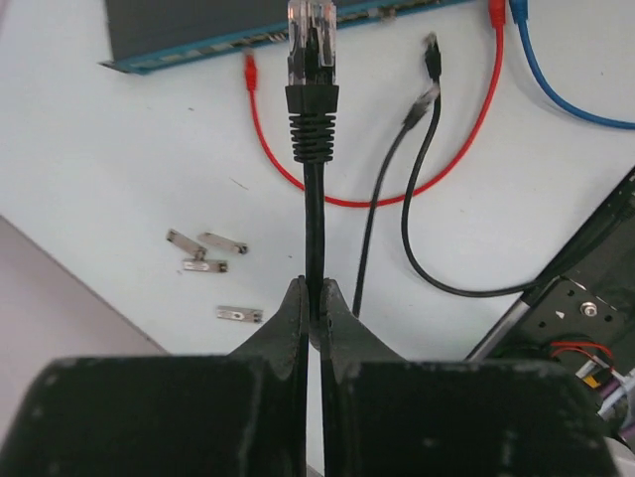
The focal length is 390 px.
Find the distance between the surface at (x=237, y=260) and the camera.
0.45 m
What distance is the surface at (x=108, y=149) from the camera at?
0.48 m
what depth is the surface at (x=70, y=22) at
0.46 m
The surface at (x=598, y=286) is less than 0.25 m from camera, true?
Nope
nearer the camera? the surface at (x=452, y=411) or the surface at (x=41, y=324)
The surface at (x=452, y=411)
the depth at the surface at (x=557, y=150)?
0.36 m
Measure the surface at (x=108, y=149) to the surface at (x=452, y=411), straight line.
0.54 m
